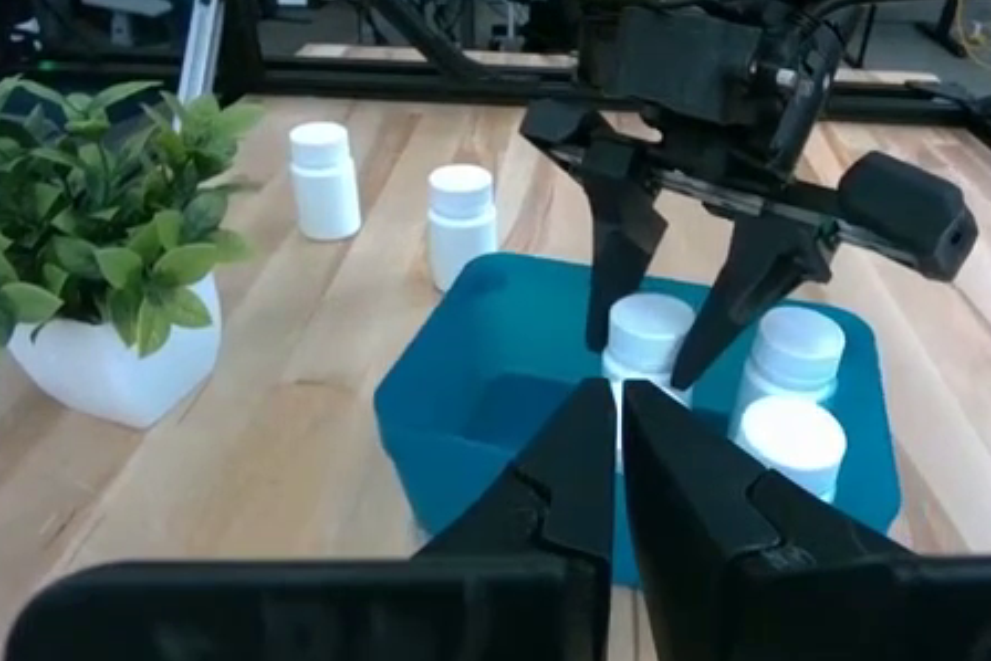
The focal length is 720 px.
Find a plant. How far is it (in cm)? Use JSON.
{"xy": [54, 222], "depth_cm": 27.6}
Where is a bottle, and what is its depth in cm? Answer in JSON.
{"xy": [463, 222], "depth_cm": 41.0}
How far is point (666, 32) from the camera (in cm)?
24.9
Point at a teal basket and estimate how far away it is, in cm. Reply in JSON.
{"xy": [496, 361], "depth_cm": 35.9}
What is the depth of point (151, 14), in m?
2.07
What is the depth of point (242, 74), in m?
0.70
